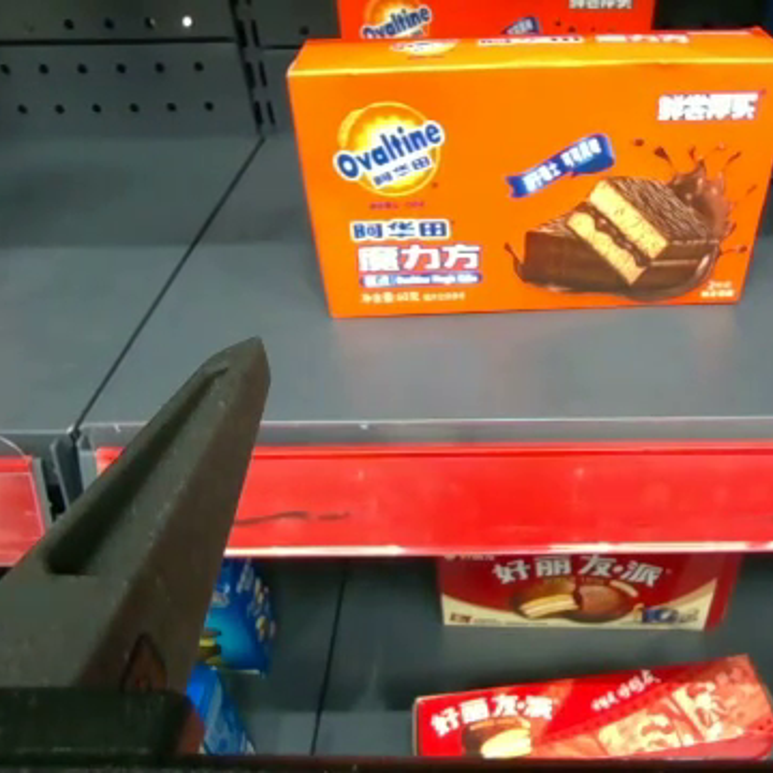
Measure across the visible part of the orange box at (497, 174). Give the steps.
Physical span ≈ 17.9 cm
Edge pixels: (303, 179), (771, 169)
Apparent span = √((771 - 303)² + (179 - 169)²) = 468 px
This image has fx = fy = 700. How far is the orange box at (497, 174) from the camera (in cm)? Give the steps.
Depth = focal length × physical span / apparent span = 700 × 17.9 / 468 = 26.8 cm
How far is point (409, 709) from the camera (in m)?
0.595
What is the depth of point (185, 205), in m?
0.399
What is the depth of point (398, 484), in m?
0.248
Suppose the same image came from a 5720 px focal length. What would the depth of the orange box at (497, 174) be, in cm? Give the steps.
Depth = focal length × physical span / apparent span = 5720 × 17.9 / 468 = 218.8 cm
